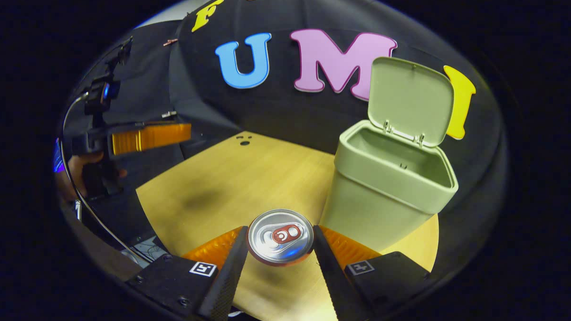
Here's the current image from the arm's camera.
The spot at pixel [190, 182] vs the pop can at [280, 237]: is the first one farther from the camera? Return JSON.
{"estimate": true}

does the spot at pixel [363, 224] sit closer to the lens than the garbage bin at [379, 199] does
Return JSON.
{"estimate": false}

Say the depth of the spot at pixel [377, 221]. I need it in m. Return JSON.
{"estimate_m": 0.183}

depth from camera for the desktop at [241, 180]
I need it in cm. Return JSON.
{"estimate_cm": 53.7}

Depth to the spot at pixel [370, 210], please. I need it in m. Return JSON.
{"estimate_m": 0.187}

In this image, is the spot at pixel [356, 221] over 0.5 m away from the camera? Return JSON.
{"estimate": false}

